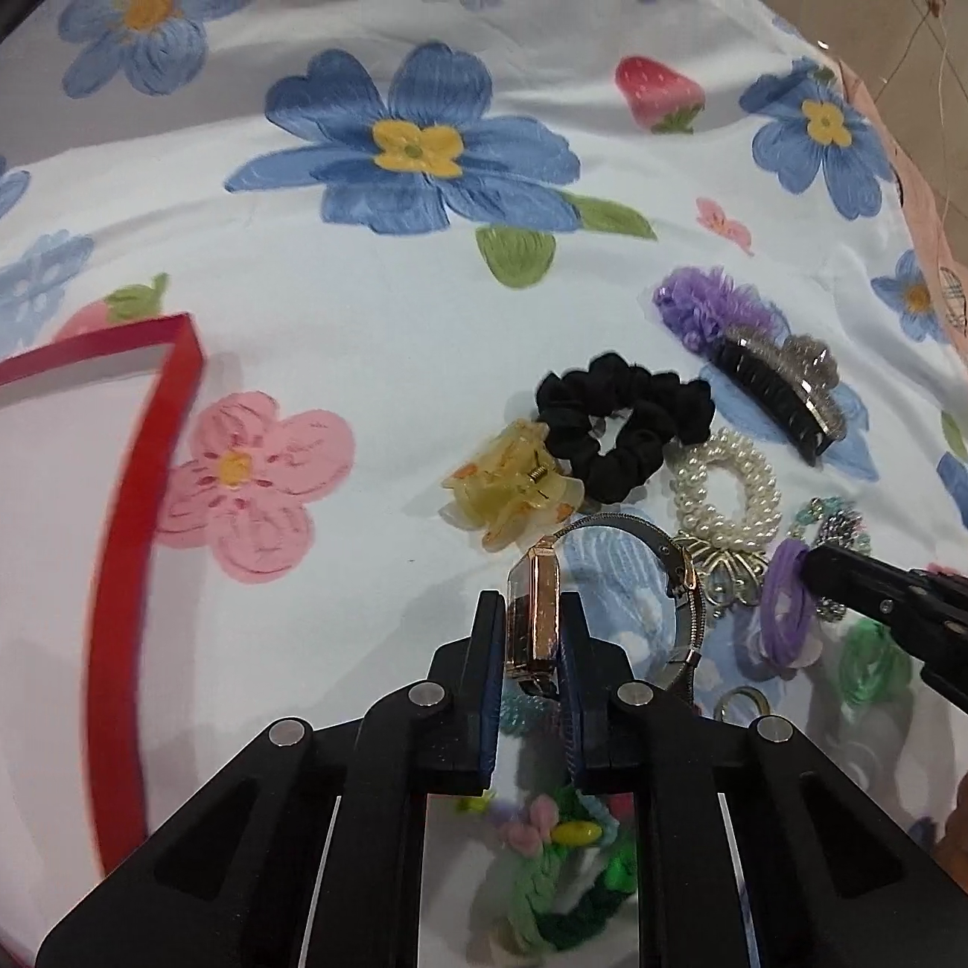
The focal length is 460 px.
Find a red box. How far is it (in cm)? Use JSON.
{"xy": [140, 477], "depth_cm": 11.3}
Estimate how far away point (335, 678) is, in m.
0.119
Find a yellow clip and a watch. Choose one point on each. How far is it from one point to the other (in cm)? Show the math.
Yellow clip: pixel (508, 488), depth ≈ 14.6 cm
Watch: pixel (531, 611), depth ≈ 11.1 cm
Difference across the image ≈ 3.1 cm
Depth difference = 14.6 - 11.1 = 3.5 cm
Total distance = sqrt(difference across the image^2 + depth difference^2) = sqrt(3.1^2 + 3.5^2) = 4.7 cm
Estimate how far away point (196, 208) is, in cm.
19.5
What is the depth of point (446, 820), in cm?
10.4
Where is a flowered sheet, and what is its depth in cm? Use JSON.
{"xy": [371, 313], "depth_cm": 19.2}
